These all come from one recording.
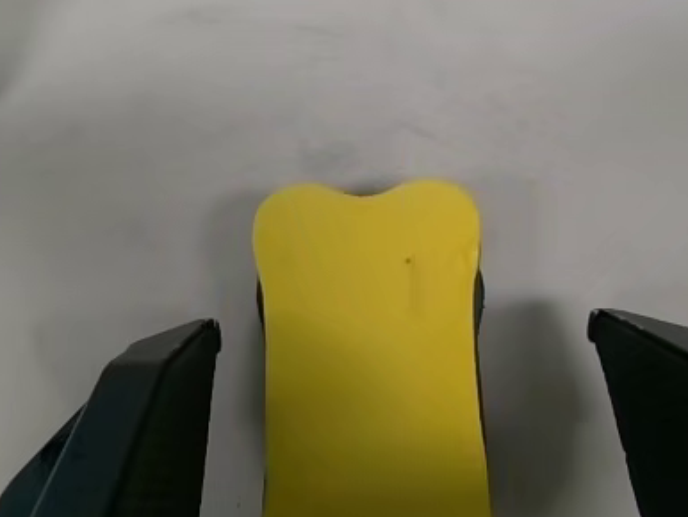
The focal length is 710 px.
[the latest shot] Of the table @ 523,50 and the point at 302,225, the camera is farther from the table @ 523,50.
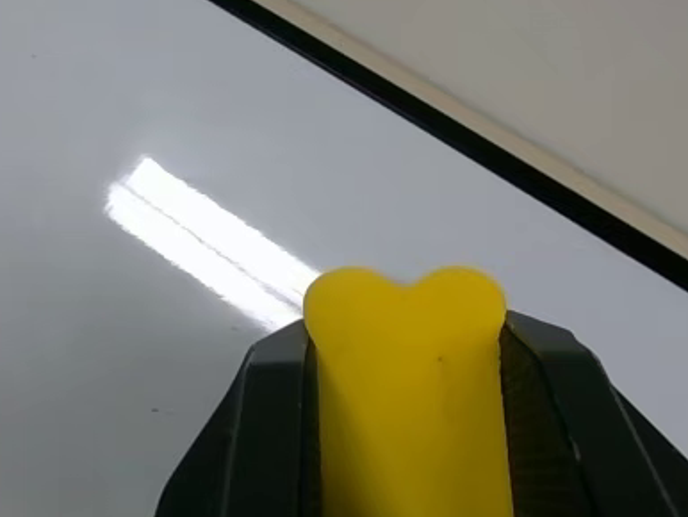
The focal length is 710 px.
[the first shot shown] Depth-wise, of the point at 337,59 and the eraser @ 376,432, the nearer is the eraser @ 376,432.
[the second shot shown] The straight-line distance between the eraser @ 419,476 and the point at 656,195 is 84 mm.
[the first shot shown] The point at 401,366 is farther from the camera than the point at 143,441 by 24 mm.
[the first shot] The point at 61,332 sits 119 mm from the camera.
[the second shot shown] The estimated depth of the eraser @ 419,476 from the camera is 86 mm.
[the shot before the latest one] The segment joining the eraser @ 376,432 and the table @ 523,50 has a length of 77 mm.
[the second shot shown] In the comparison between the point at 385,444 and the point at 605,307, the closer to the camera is the point at 385,444.
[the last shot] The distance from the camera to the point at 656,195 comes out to 139 mm.
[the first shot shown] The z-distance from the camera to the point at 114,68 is 125 mm.
